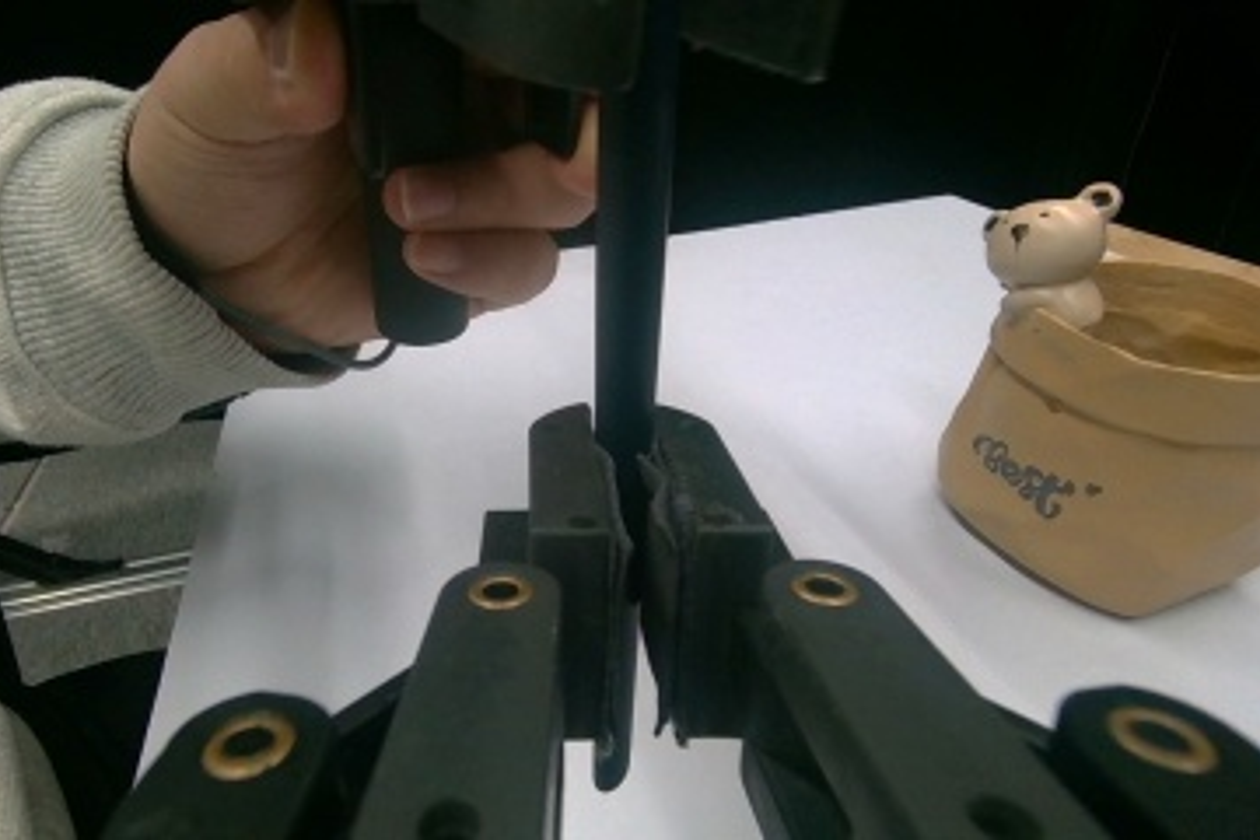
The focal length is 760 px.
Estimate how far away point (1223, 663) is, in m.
0.196
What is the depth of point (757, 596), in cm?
7.7
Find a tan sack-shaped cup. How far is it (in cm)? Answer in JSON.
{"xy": [1118, 428], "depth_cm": 18.8}
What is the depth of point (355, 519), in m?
0.270
